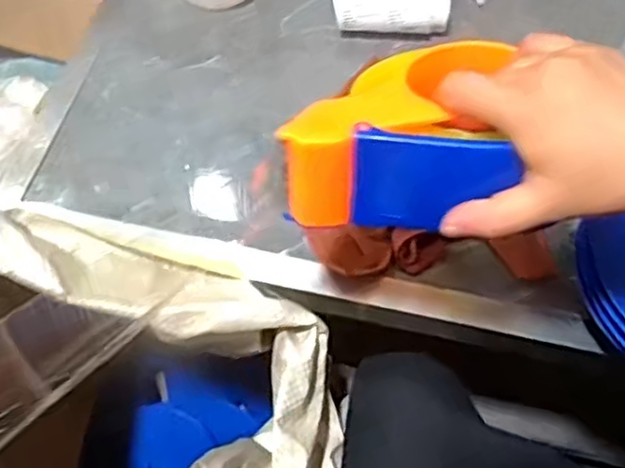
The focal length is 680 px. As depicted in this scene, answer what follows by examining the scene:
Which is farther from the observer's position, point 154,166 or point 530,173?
point 154,166

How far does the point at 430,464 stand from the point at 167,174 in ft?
0.984

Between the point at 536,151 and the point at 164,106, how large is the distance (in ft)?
1.206

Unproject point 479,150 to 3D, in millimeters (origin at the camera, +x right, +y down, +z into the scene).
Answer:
(82, -42, 337)

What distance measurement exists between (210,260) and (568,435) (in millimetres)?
506

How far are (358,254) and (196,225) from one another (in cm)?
13.0

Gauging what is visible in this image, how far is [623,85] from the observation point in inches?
12.77

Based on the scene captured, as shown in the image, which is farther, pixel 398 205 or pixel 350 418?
pixel 350 418

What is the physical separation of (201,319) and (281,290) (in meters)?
0.072

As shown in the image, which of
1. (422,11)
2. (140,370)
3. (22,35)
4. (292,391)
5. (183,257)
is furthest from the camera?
(22,35)

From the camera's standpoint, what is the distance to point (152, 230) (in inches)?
21.09

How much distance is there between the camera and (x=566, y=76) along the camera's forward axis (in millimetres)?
322

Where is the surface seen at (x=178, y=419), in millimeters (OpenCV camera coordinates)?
(-149, 203, 778)

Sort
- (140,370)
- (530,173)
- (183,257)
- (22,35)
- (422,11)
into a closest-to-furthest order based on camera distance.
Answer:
(530,173) < (183,257) < (422,11) < (140,370) < (22,35)

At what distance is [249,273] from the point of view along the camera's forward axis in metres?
0.532

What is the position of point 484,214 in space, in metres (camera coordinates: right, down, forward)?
(0.087, -0.011, 0.349)

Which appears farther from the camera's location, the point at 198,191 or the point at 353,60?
the point at 353,60

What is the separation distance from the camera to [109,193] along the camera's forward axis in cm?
55.3

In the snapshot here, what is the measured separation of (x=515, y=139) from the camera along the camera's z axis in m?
0.331

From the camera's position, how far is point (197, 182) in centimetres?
55.8

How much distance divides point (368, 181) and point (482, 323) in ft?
0.689

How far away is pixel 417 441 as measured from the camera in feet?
1.703

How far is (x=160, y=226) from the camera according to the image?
542 mm
